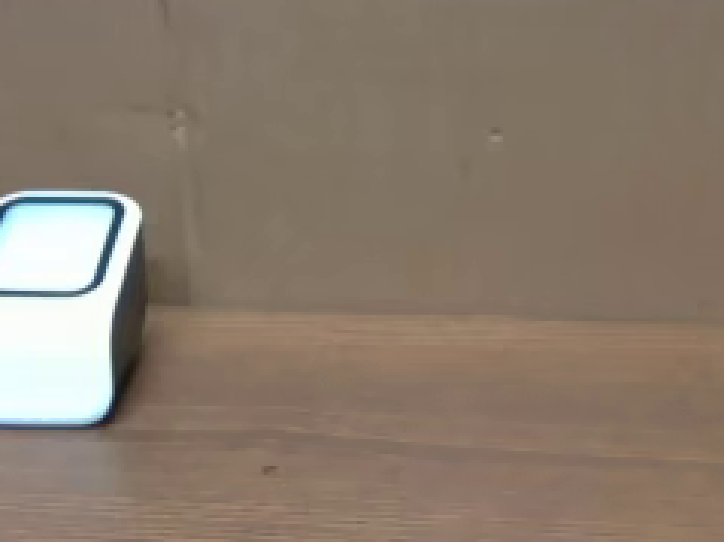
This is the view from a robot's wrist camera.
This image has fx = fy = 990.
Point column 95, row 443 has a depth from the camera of 49.0 cm.
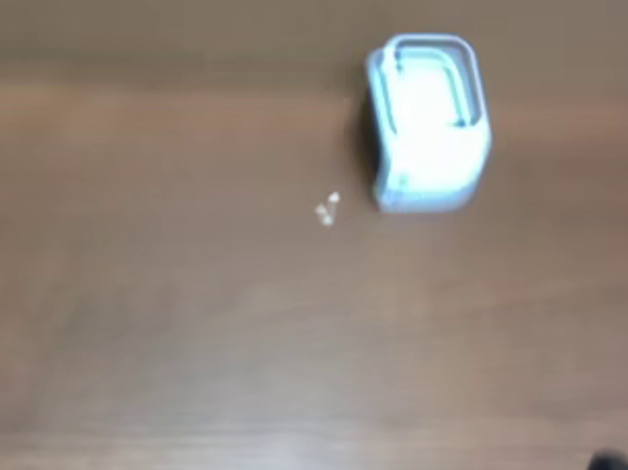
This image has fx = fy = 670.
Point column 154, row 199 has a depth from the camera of 59.8 cm.
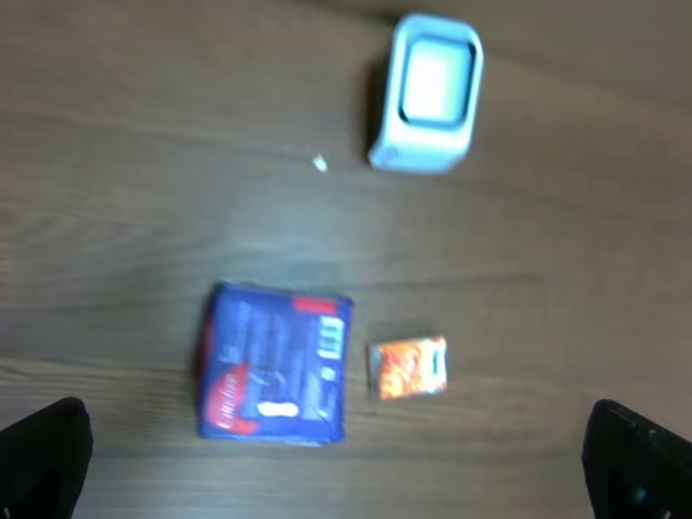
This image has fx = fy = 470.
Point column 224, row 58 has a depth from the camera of 45.4 cm.
